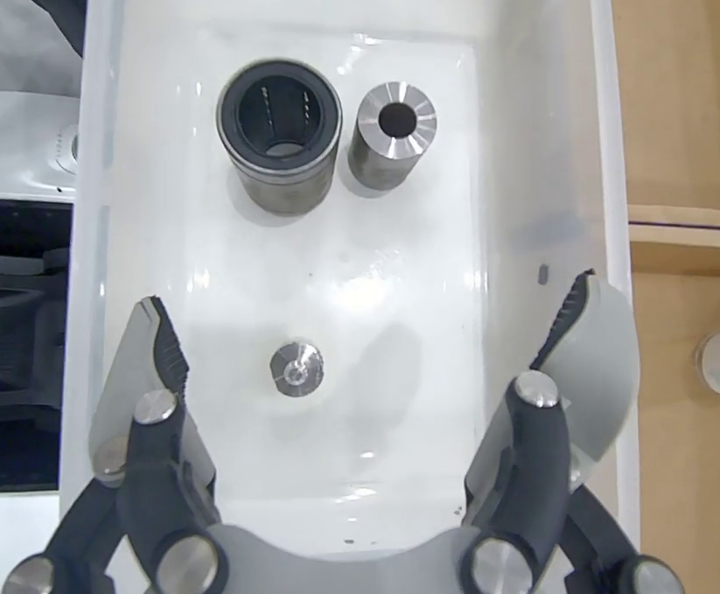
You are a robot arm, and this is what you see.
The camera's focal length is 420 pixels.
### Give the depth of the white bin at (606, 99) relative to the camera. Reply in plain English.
That's 15.4 cm.

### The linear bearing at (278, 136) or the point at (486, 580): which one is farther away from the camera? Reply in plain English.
The farther one is the linear bearing at (278, 136).

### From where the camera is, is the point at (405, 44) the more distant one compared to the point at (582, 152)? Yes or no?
yes

